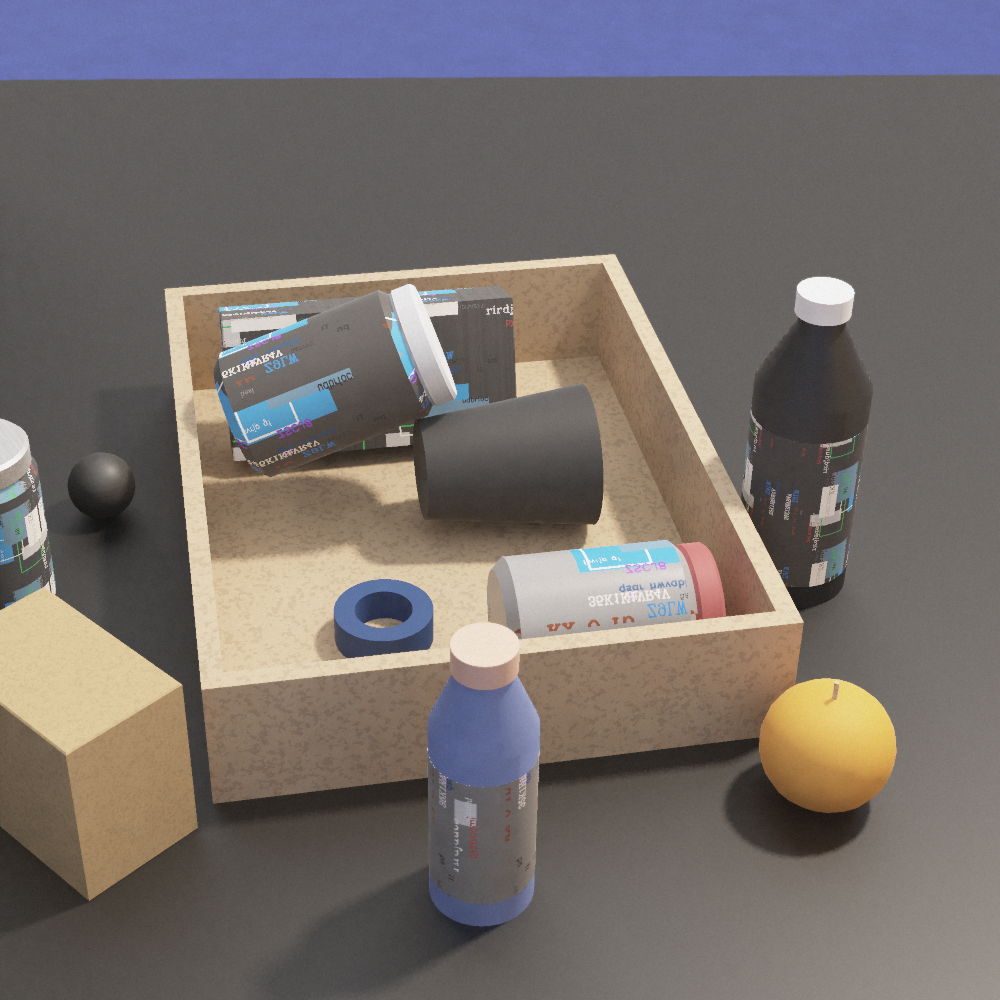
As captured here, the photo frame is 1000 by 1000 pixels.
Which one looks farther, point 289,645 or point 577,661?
point 289,645

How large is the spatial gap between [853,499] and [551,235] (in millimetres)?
476

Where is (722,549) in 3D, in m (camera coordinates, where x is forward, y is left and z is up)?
(1.030, -0.123, -0.027)

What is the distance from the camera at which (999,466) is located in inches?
46.85

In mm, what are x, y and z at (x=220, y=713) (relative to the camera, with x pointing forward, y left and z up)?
(900, 135, -103)

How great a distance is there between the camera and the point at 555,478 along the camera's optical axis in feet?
3.52

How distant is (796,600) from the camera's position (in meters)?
1.06

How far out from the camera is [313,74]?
10.959ft

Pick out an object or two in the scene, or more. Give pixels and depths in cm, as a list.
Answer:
- cup [513, 461]: 106.9 cm
- jar [333, 380]: 104.9 cm

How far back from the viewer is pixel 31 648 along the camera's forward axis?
883 mm

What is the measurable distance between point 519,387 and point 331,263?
226mm

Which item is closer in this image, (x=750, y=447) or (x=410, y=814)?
(x=410, y=814)

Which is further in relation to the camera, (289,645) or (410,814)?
(289,645)

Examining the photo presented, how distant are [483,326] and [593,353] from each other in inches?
5.87

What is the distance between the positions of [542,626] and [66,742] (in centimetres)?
25.0

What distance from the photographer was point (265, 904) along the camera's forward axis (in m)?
0.88

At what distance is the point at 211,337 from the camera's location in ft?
4.02

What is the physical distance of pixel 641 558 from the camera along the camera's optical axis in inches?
38.41
